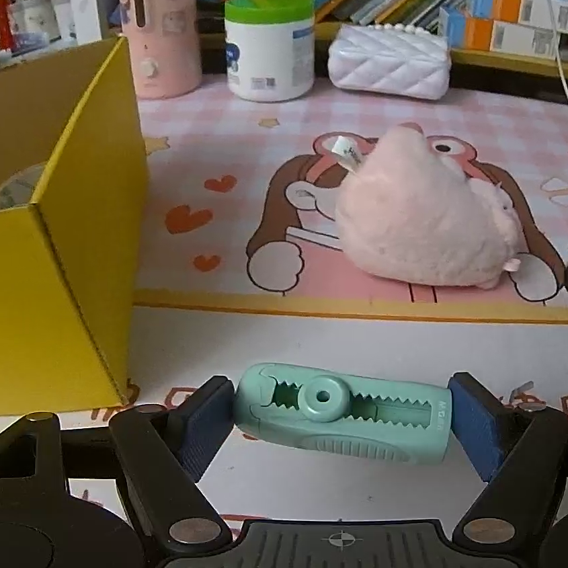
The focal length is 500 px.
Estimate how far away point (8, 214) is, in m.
0.139
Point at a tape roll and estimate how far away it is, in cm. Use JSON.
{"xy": [13, 189], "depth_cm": 29.1}
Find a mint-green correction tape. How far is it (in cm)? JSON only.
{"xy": [343, 415], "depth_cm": 13.6}
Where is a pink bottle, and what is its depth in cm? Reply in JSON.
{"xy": [158, 21], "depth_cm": 43.7}
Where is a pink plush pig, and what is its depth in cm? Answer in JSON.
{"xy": [423, 216], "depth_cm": 25.0}
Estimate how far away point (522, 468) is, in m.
0.076
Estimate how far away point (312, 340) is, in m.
0.258
